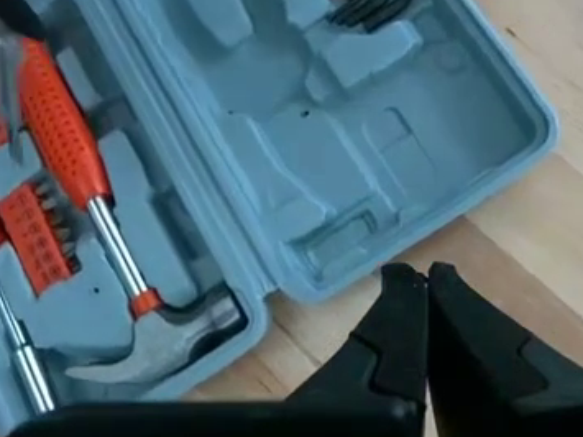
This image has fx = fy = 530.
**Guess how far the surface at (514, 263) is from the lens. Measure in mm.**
Approximately 201mm

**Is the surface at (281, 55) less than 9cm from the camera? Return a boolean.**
False

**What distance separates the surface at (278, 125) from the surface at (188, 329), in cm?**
Approximately 9cm

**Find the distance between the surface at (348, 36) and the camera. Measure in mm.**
Approximately 218mm

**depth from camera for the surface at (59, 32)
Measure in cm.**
Approximately 27cm

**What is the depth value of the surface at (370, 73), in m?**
Approximately 0.21m

